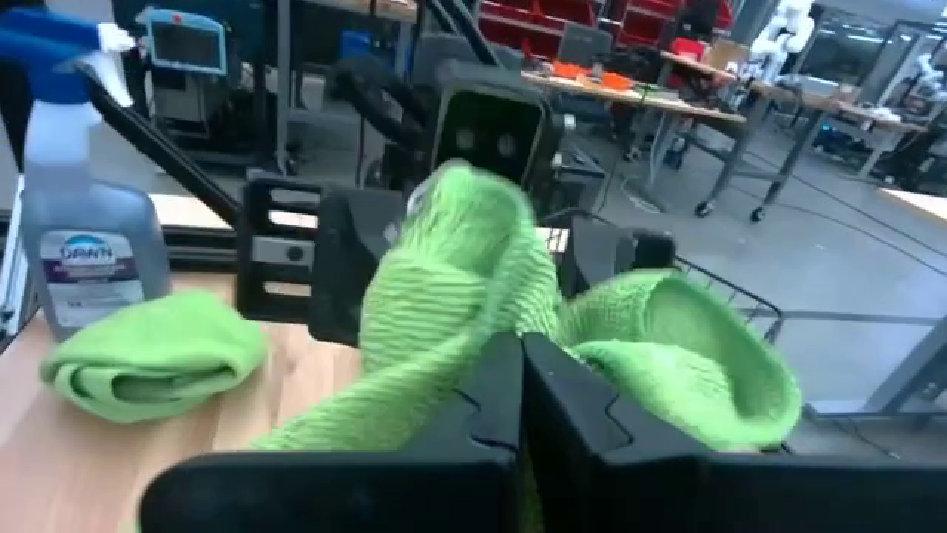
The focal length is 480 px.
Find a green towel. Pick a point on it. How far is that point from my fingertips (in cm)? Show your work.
Where the fingertips would meet: at (522, 350), depth ≈ 10.9 cm
Green towel: at (169, 353), depth ≈ 37.5 cm
Ahead = object depth - fingertip depth = 37.5 - 10.9 = 26.6 cm
Right of the fingertips ≈ -25.2 cm
Down from the fingertips ≈ 4.8 cm
Straight-line distance = sqrt(ahead^2 + right^2 + down^2) = sqrt(26.6^2 + (-25.2)^2 + 4.8^2) = 37.0 cm
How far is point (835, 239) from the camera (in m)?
3.59
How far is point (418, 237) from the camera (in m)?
0.13
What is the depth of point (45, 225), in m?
0.37
